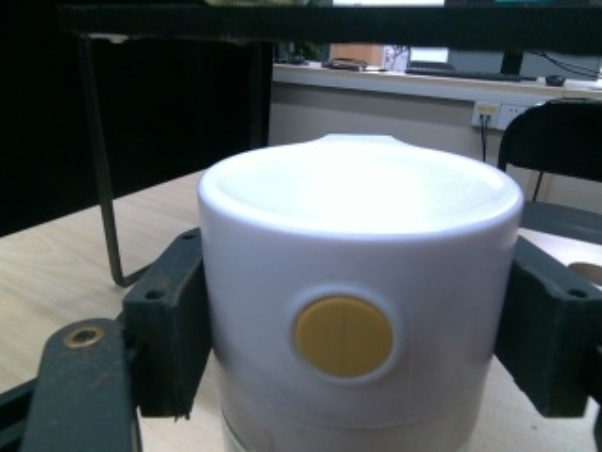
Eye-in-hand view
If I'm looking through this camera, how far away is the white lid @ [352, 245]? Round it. 5 cm
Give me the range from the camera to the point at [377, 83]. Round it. 155 cm
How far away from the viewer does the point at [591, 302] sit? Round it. 7 cm
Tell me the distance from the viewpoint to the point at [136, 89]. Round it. 145 cm
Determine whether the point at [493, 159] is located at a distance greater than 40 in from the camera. yes
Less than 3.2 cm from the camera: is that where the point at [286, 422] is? no
